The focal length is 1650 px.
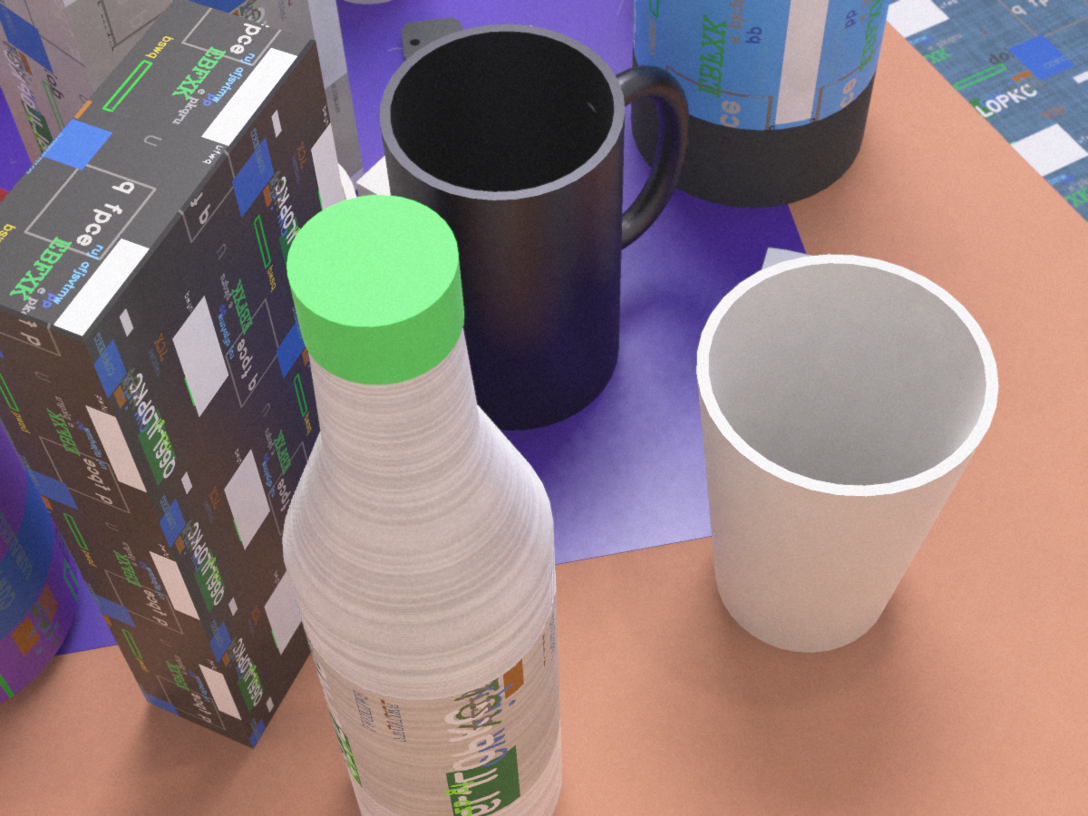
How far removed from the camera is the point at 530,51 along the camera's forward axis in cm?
49.6

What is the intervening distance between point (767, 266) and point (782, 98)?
2.27 inches

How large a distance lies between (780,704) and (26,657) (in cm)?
22.2

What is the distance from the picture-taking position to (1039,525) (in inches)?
20.49

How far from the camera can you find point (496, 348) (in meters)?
0.509

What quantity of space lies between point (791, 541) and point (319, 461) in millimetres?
150

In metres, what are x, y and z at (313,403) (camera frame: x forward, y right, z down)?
(0.436, -0.061, -0.001)

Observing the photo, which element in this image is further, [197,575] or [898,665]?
[898,665]

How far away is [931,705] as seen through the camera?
48.6 centimetres

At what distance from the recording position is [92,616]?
509 mm

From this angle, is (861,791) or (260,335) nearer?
(260,335)

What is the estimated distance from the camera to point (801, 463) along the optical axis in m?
0.508

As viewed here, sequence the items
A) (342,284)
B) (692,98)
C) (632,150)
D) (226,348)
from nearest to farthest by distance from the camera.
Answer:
(342,284) → (226,348) → (692,98) → (632,150)

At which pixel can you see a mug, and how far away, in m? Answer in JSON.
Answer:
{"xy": [543, 236], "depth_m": 0.468}

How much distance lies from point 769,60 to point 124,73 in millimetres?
246

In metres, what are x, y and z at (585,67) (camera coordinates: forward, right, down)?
(0.488, 0.012, -0.101)

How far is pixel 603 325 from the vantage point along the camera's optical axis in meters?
0.524

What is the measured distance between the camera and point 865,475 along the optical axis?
50.1 centimetres

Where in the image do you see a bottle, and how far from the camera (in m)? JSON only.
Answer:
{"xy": [418, 532], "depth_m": 0.328}
